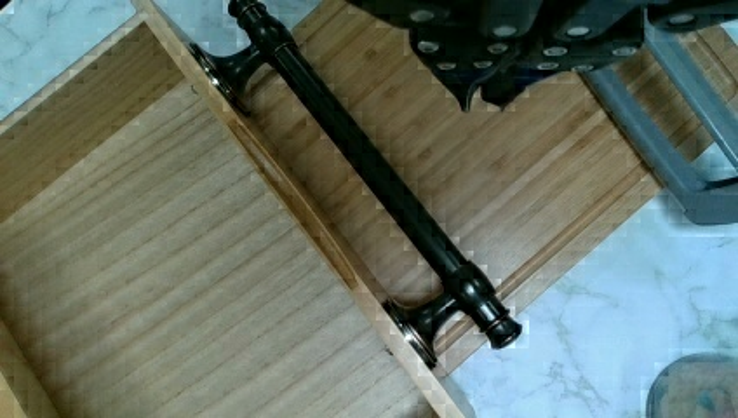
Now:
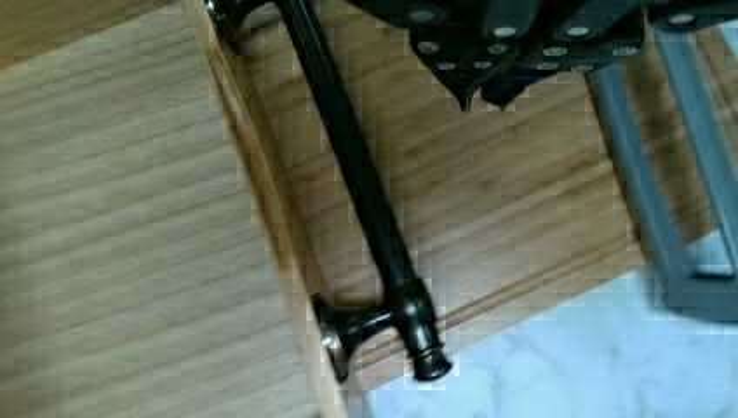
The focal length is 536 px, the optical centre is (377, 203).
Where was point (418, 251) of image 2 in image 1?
[459, 237]
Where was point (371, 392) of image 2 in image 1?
[456, 371]
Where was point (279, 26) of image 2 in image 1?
[275, 79]
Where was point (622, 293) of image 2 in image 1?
[649, 220]
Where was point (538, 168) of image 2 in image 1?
[540, 132]
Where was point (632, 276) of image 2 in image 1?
[653, 202]
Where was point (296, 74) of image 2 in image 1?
[302, 115]
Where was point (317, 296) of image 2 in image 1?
[387, 302]
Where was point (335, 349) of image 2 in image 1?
[416, 342]
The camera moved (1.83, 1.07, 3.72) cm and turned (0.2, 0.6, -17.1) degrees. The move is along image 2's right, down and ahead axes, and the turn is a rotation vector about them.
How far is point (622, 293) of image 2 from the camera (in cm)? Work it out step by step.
Same point in image 1: (649, 220)
Lens distortion: small
Corrected for the turn = (649, 220) rotated by (-0.2, -0.6, 17.1) degrees = (625, 300)
Shift in y = 300 − 293 = 7 px, too small to triangulate
Depth by eye ≈ 37.3 cm
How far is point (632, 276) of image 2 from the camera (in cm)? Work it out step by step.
Same point in image 1: (653, 202)
Lens distortion: small
Corrected for the turn = (653, 202) rotated by (-0.2, -0.6, 17.1) degrees = (634, 284)
Shift in y = 284 − 276 = 8 px, too small to triangulate
Depth by eye ≈ 37.4 cm
